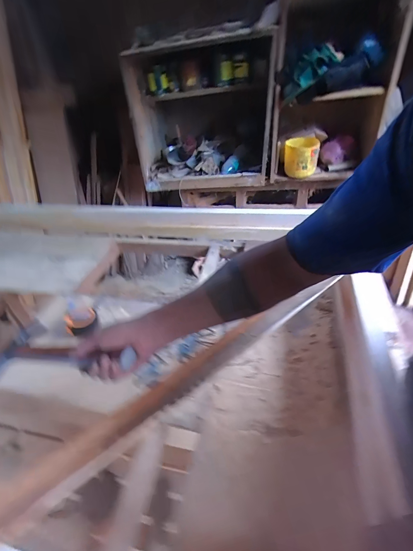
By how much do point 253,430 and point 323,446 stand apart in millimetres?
114

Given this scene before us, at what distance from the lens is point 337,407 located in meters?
0.50

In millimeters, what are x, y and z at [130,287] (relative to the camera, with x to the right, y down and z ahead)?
(-556, 90, 2073)

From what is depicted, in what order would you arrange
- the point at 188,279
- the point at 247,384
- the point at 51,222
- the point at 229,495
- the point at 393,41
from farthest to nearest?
the point at 188,279
the point at 393,41
the point at 51,222
the point at 247,384
the point at 229,495

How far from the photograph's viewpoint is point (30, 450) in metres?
0.87

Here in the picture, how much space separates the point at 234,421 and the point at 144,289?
1695mm

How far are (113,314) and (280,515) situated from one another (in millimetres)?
553

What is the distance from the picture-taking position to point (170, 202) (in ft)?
6.52

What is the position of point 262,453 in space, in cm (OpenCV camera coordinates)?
(9.2, 29.1, 46.1)

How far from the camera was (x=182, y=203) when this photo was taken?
1947mm

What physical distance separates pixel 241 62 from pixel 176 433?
1.68 m

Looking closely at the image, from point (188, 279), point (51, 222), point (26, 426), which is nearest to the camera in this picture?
point (26, 426)

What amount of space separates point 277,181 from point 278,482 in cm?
151.3

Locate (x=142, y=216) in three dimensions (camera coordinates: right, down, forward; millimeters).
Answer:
(-218, -202, 966)

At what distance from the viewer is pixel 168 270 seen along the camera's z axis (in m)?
2.33

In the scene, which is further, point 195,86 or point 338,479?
point 195,86

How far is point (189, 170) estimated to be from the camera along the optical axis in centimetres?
179.4

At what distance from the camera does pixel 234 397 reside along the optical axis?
0.54 m

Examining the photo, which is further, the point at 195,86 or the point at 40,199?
the point at 40,199

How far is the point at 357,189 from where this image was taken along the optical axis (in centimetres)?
30.6

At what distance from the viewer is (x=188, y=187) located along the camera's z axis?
1.75 m

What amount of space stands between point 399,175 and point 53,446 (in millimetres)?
1111
